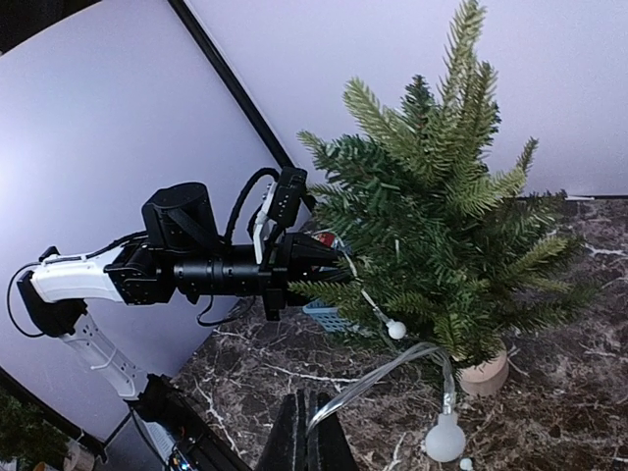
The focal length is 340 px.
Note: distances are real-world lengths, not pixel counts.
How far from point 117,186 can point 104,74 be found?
1.006ft

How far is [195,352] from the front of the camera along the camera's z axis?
2.705 ft

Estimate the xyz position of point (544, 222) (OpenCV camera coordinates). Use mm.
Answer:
(203, -12, 237)

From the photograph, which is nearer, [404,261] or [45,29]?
[404,261]

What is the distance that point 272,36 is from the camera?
2.482 feet

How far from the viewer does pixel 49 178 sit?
628mm

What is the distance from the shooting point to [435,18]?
506 millimetres

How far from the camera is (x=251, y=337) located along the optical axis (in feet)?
2.50

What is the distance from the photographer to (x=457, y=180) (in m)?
0.23

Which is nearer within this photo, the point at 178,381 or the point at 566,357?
the point at 566,357

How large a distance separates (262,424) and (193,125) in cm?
77.7

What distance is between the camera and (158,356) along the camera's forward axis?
2.654ft

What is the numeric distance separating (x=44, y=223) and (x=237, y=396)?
0.59 m

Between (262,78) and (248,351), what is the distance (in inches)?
28.77

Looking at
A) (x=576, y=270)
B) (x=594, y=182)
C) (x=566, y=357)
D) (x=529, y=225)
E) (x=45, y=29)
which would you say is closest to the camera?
(x=529, y=225)

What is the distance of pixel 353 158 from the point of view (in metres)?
0.20

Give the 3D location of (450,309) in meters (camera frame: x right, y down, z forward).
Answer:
(0.106, 0.053, 0.224)

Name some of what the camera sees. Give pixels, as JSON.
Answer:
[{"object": "string", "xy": [378, 375]}]
